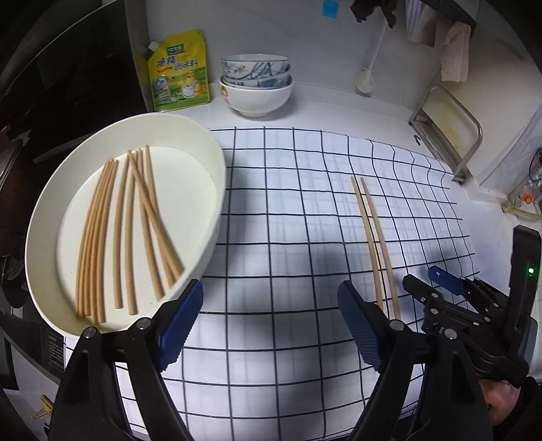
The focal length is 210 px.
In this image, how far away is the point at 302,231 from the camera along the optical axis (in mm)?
250

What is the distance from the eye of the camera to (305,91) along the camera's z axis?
1.302ft

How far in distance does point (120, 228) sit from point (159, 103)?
31.4 centimetres

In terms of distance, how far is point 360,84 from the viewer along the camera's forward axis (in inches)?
14.42

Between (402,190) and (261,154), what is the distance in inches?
9.81

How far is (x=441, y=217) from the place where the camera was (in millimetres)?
288

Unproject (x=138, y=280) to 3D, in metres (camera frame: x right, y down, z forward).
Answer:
(-0.138, 0.055, 0.179)

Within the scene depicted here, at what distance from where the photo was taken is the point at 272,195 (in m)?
0.270

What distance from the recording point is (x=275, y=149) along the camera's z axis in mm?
308

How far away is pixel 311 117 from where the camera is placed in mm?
379

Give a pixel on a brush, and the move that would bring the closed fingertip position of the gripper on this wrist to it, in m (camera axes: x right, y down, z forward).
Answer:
(365, 81), offset (0.219, -0.370, 0.225)

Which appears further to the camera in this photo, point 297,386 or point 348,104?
point 348,104

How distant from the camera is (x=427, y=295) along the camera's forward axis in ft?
0.472

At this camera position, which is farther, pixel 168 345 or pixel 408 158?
pixel 408 158

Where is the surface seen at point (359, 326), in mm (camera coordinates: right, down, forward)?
(41, 45, 81)

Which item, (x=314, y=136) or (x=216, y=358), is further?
(x=314, y=136)

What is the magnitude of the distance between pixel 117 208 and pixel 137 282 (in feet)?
0.346

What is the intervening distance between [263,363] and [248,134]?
315 mm
